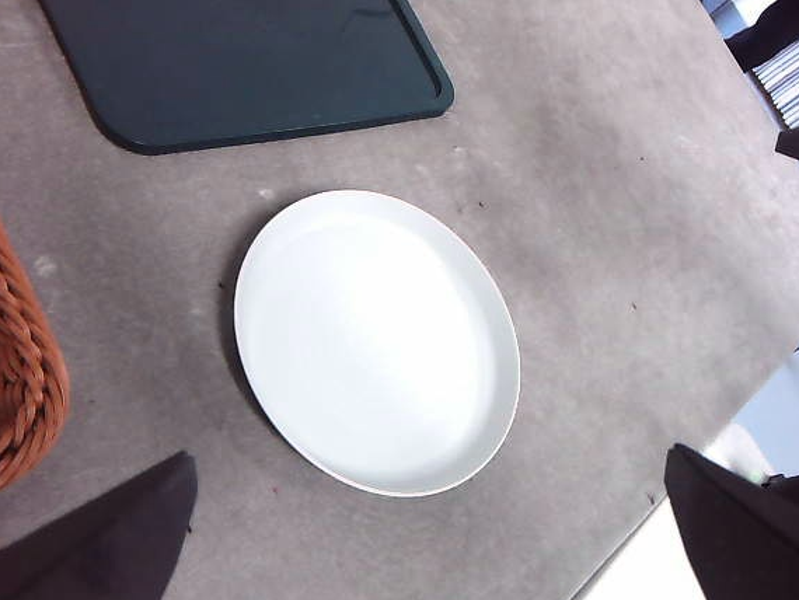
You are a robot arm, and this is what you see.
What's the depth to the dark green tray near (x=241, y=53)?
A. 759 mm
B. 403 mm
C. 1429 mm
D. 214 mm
B

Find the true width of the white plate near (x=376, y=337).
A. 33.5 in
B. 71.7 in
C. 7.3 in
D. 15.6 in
C

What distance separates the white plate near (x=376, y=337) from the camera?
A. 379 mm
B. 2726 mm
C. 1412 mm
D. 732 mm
A

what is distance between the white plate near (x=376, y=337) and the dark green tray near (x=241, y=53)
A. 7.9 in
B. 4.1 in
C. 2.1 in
A

